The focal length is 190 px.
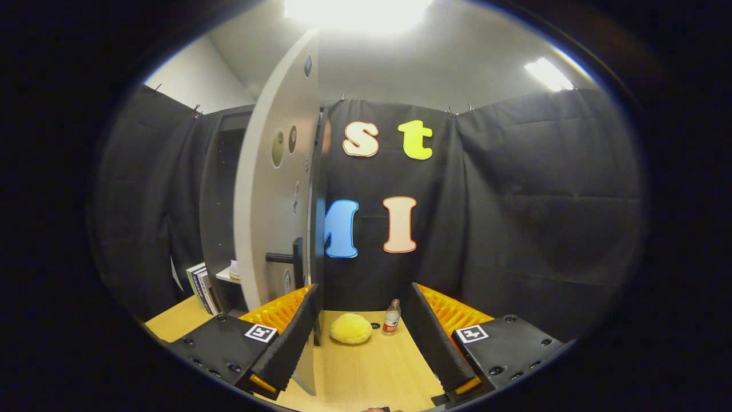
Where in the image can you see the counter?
[372,372]

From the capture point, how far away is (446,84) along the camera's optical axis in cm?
99.5

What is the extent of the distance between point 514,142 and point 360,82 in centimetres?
105.2

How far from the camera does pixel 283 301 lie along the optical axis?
0.11 meters

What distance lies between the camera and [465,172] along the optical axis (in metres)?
0.83

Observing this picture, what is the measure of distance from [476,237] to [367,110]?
92.9 cm

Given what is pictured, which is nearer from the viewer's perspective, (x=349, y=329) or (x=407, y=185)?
(x=349, y=329)

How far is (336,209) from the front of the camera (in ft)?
2.79

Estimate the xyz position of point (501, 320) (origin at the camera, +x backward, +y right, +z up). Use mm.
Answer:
(-68, 73, -68)

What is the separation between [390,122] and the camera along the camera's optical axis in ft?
2.88

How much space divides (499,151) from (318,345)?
121.3 centimetres

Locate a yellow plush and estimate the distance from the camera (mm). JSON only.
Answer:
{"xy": [350, 329], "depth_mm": 563}

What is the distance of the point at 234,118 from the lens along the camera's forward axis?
1.338 feet

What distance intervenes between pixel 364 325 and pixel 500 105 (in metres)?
1.36

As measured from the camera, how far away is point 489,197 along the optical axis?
0.75 m

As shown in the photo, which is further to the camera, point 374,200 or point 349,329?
point 374,200

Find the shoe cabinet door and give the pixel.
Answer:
[274,189]

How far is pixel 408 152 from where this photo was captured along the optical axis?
869 millimetres
